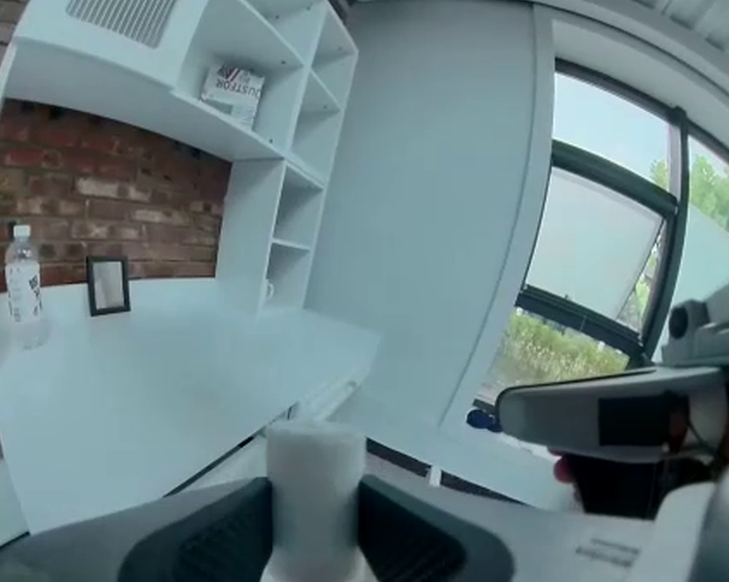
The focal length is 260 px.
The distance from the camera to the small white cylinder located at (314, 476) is 8.2 cm.
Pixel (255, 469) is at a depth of 37.9 cm.
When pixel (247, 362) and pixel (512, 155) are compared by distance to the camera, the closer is pixel (247, 362).
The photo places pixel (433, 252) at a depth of 117.5 cm.
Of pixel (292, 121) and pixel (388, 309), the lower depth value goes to pixel (292, 121).
